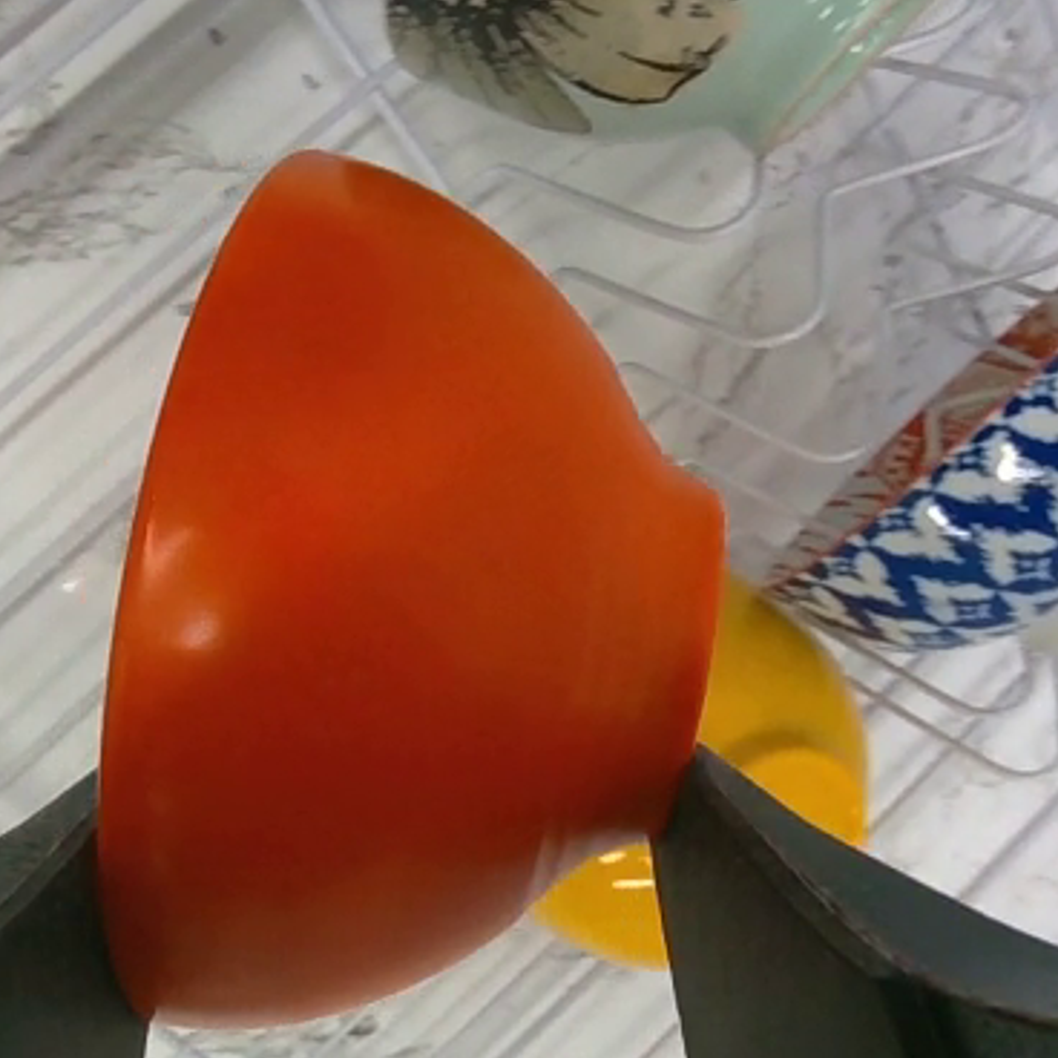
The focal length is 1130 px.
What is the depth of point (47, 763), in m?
0.280
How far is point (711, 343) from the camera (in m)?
0.316
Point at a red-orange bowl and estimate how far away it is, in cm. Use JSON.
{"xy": [375, 547], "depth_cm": 10.1}
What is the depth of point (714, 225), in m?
0.307
